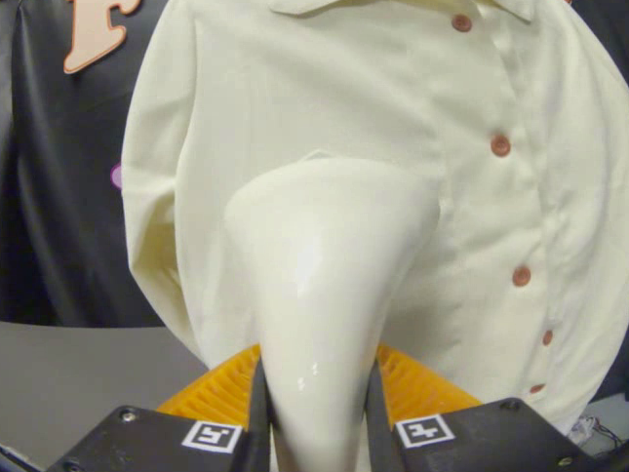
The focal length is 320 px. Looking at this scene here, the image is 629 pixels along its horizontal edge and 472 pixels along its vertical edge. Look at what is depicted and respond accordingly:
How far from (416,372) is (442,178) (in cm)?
12.1

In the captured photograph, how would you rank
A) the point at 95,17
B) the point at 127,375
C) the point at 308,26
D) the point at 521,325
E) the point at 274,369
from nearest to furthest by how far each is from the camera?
the point at 274,369 → the point at 308,26 → the point at 521,325 → the point at 127,375 → the point at 95,17

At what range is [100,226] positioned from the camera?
55.1cm

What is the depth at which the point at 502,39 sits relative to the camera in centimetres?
15.0

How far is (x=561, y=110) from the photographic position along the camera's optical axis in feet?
0.53

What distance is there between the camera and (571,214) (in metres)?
0.17

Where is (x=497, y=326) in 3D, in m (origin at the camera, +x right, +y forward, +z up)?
(0.126, 0.188, -0.075)

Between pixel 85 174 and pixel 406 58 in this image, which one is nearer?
pixel 406 58

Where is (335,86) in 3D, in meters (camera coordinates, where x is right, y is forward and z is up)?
(0.012, 0.158, 0.094)

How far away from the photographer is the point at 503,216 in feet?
0.58

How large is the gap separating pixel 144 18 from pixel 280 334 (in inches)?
25.91

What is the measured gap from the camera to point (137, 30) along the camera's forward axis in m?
0.41

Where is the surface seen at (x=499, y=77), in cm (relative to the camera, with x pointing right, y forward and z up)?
(12.0, 15.6, 11.4)

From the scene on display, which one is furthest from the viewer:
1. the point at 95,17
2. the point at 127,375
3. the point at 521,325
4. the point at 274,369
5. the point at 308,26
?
the point at 95,17

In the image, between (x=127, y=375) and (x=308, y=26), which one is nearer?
(x=308, y=26)

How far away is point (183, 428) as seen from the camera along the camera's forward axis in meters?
0.07

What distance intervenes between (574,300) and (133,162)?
1.164 ft

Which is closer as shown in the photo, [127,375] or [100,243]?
[127,375]

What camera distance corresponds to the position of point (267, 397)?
0.10 meters

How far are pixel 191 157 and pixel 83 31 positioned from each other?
0.62 meters

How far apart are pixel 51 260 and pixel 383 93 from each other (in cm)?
70.9

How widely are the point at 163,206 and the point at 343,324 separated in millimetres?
135

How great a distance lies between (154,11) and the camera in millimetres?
396
